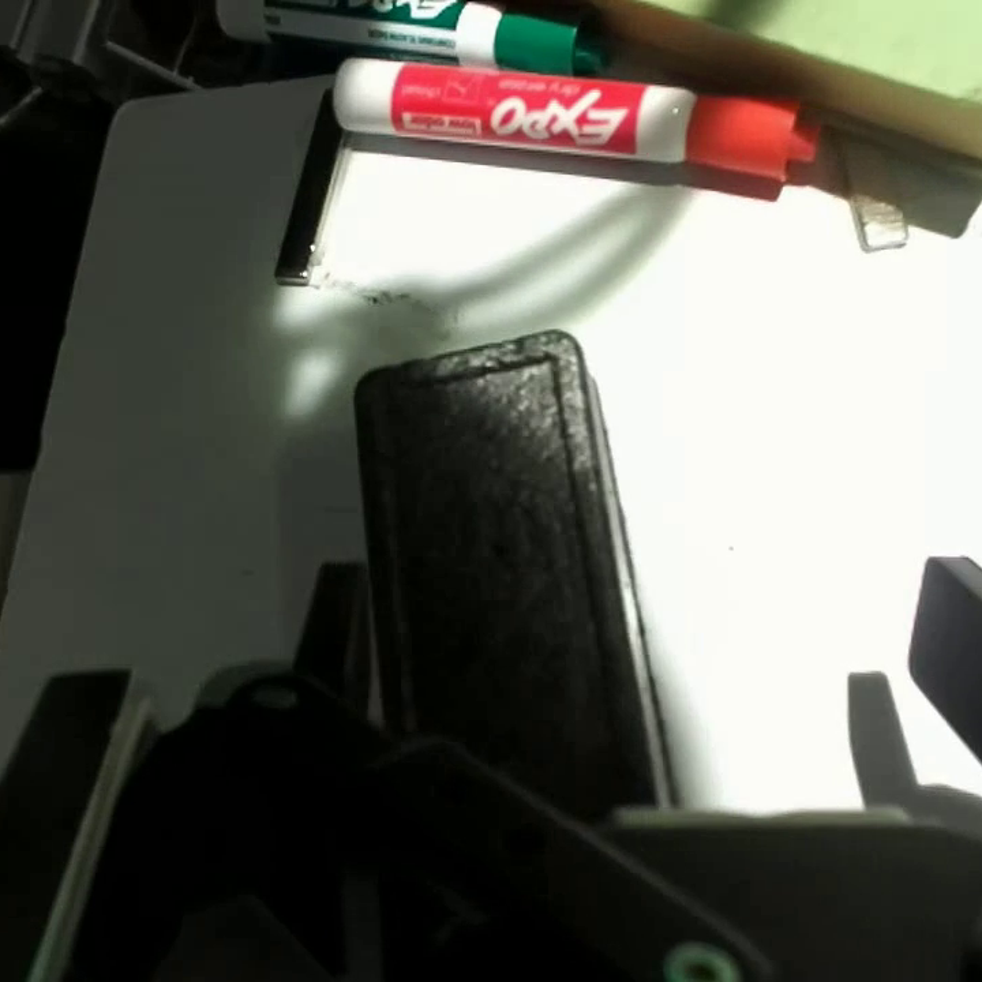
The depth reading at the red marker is 234 millimetres.
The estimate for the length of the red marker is 118 millimetres.
